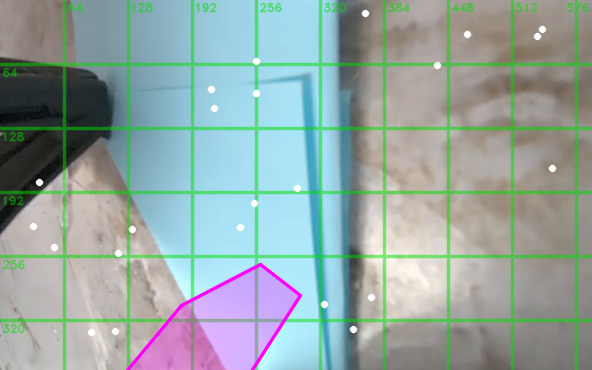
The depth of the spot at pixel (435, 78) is 7 cm.
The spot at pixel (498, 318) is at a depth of 7 cm.
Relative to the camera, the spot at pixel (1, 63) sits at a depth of 10 cm.
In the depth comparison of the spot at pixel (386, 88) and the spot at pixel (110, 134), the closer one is the spot at pixel (386, 88).
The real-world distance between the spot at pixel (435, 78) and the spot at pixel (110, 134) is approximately 9 cm.
